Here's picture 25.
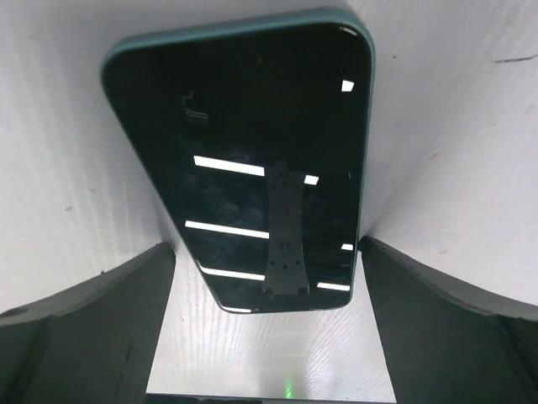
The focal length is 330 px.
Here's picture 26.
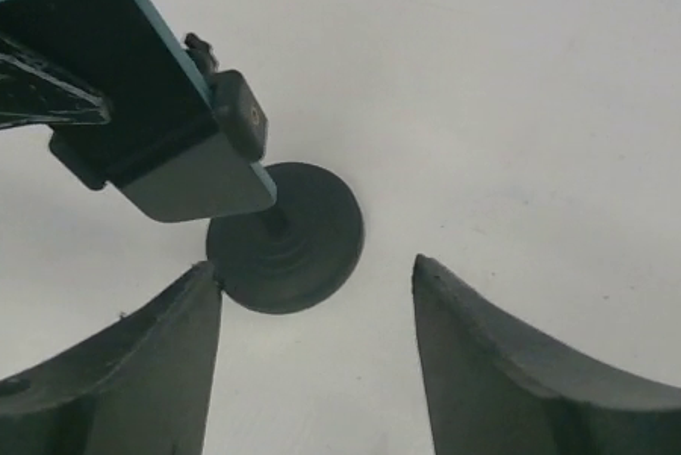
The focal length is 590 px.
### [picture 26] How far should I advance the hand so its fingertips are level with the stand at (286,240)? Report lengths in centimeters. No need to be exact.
~15 cm

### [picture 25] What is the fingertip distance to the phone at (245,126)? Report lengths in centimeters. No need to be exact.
~7 cm

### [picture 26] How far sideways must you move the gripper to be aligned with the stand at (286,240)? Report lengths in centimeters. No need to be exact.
2 cm to the left

